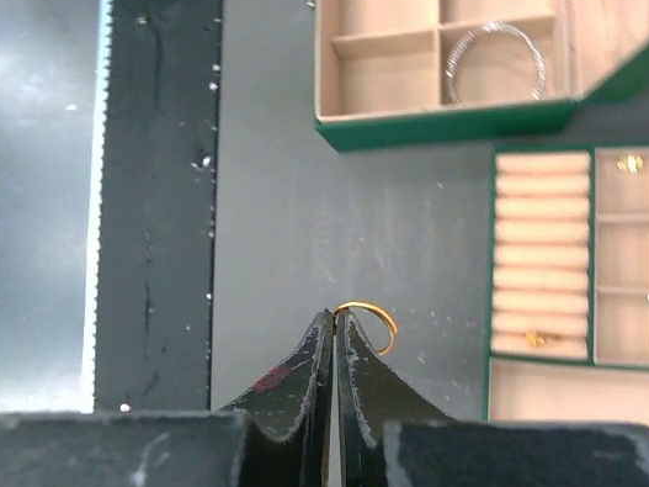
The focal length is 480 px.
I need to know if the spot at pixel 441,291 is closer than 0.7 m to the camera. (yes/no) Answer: Yes
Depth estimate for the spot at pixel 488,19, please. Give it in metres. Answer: 0.337 m
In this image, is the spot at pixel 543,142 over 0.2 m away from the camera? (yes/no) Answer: Yes
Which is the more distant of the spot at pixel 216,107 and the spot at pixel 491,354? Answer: The spot at pixel 216,107
